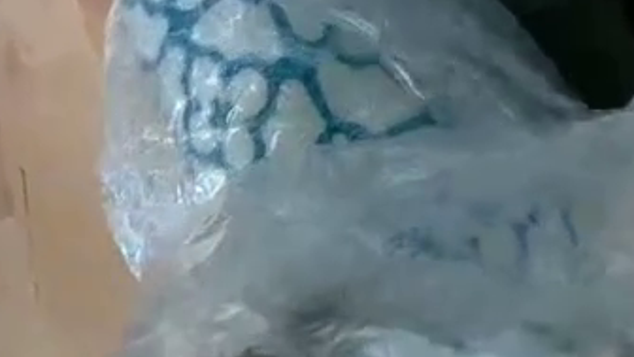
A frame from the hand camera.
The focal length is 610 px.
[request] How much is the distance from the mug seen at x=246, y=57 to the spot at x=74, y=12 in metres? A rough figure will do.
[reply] The distance is about 0.18 m.
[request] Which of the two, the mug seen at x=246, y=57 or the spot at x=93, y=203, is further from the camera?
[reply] The spot at x=93, y=203 is the farther one.
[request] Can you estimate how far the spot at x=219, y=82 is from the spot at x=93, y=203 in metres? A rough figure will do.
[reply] Around 0.15 m, point to point.
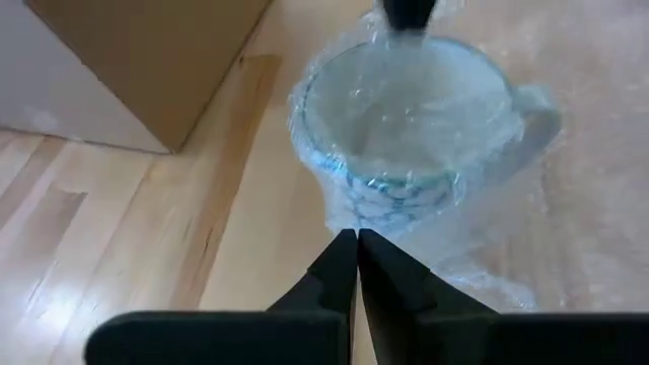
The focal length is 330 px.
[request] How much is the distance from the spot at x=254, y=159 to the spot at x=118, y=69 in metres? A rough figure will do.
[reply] The distance is about 0.11 m.
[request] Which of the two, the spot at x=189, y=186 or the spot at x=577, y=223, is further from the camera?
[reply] The spot at x=189, y=186 is the farther one.
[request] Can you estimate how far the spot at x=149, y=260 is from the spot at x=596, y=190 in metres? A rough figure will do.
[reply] Around 0.31 m, point to point.
